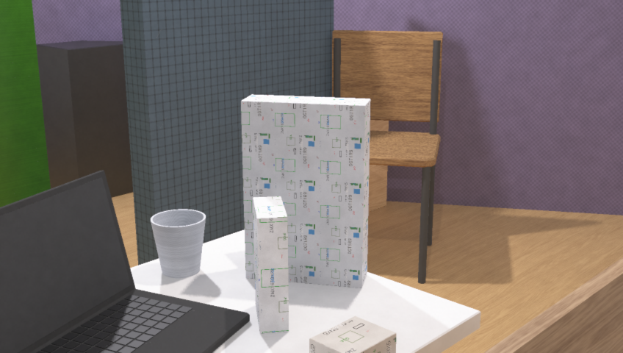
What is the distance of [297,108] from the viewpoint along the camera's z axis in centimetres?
115.2

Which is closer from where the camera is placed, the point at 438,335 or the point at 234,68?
the point at 438,335

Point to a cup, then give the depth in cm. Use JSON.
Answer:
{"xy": [179, 241], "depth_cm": 122.3}

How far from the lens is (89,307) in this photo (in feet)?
3.583

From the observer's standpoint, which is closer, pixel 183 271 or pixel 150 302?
pixel 150 302

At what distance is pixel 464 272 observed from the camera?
2.826 m

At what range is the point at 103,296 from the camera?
111.9 cm

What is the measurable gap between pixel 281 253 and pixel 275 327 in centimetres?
11.1

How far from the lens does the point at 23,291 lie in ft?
3.254

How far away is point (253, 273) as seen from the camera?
124.4 centimetres

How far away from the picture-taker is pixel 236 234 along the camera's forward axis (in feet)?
4.739

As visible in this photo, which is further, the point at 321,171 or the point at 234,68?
the point at 234,68

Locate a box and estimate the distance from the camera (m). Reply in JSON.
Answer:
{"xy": [311, 182], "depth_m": 1.179}

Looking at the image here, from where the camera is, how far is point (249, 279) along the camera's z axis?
124.6 cm

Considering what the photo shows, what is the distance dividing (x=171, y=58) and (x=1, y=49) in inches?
24.30

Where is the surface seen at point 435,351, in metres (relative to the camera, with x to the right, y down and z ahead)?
(0.171, 0.241, 1.056)

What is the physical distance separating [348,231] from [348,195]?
5.7 centimetres

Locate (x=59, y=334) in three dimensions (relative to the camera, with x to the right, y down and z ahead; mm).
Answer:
(-341, 215, 1037)

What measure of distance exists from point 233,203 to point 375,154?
1.776 ft
